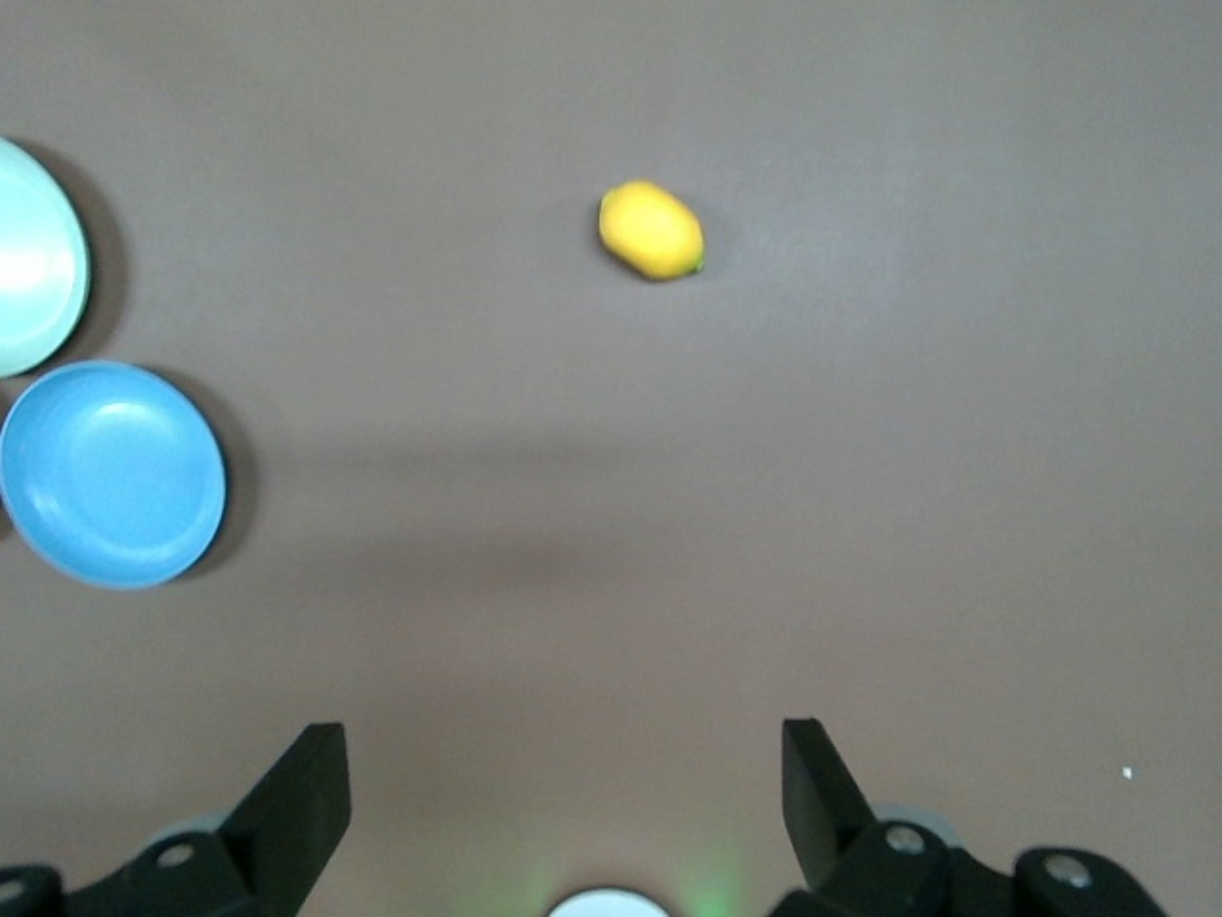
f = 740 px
The yellow lemon at column 653, row 230 has a width of 2.5 inches.
Physically, the yellow lemon at column 653, row 230 is about 3.6 inches in length.
Of the blue plate at column 111, row 474 and the yellow lemon at column 653, row 230, nearest the camera position is the yellow lemon.
The estimated depth of the mint-green plate at column 31, row 251 from the camera is 24.4 inches.
